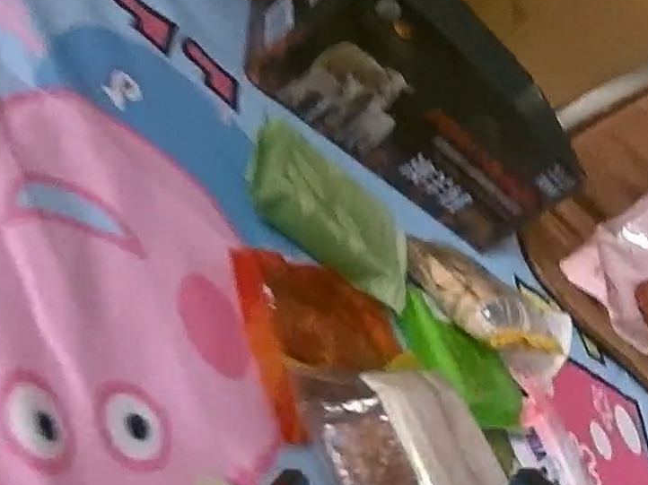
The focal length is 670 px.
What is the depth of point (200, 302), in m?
0.200
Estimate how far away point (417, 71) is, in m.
0.304
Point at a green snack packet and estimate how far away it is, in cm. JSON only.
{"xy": [301, 189], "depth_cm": 23.7}
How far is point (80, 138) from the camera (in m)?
0.187
